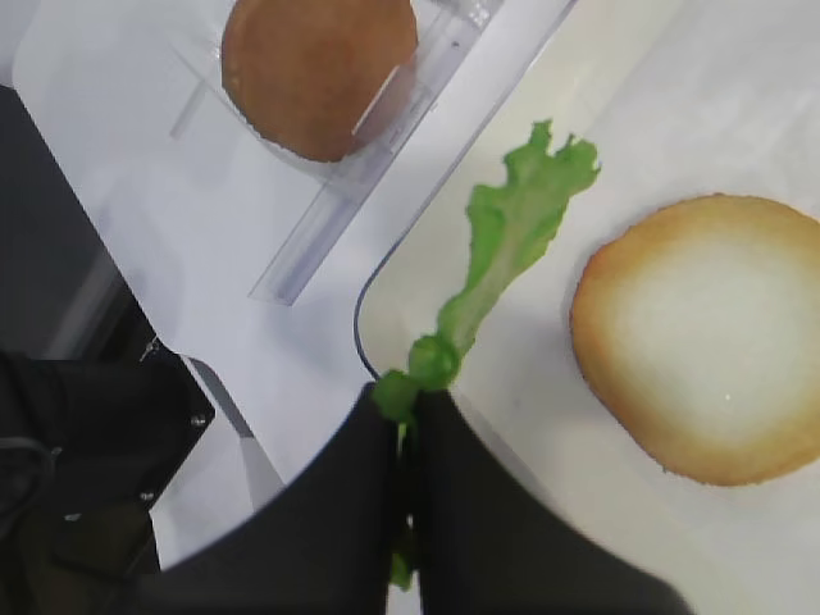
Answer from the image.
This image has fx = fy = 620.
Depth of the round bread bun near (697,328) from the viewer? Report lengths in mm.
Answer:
approximately 216 millimeters
